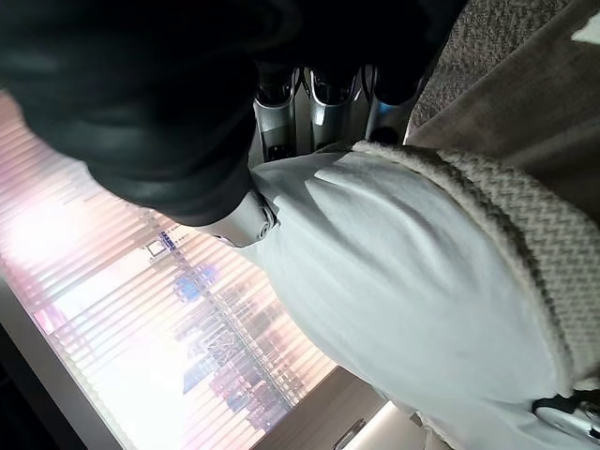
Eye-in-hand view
depth of pixel (x=90, y=263):
122 centimeters
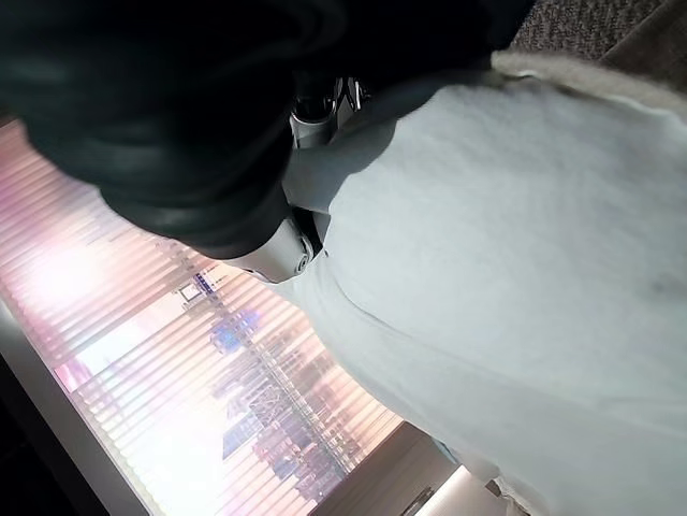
depth of pixel (x=93, y=234):
125 centimeters
